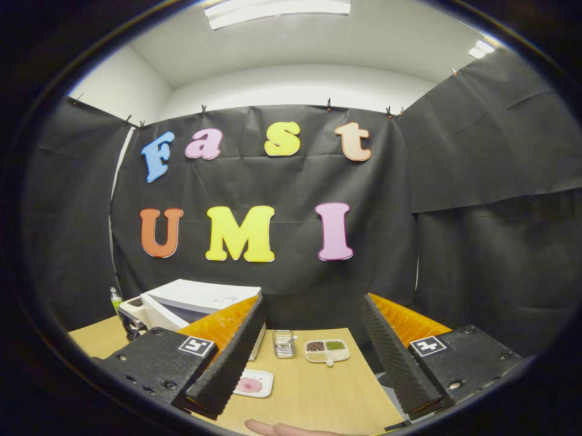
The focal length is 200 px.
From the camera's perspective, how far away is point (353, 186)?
0.915 meters

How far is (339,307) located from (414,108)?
132.9cm

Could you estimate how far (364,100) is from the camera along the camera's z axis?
3.520ft

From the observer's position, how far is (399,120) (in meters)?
0.947

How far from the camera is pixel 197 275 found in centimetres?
90.4

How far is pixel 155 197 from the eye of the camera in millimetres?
936

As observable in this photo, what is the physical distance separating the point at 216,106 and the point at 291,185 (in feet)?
2.837

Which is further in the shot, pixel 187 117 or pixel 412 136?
pixel 187 117

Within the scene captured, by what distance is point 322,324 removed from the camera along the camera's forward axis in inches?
33.97

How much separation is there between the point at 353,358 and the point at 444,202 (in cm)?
81.5

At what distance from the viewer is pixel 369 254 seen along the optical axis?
89.3 centimetres

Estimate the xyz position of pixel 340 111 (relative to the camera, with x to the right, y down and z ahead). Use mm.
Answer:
(287, -747, 999)

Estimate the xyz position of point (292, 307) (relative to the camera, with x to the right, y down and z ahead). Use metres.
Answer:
(0.000, 0.502, 0.875)

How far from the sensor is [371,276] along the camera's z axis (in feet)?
2.869

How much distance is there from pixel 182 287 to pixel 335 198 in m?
0.850

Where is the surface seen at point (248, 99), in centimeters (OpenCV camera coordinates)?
(-30.4, -90.3, 105.5)

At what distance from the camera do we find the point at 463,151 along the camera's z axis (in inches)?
20.22

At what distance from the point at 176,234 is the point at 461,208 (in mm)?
1364

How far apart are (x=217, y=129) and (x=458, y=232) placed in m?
1.361

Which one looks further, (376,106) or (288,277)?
(376,106)
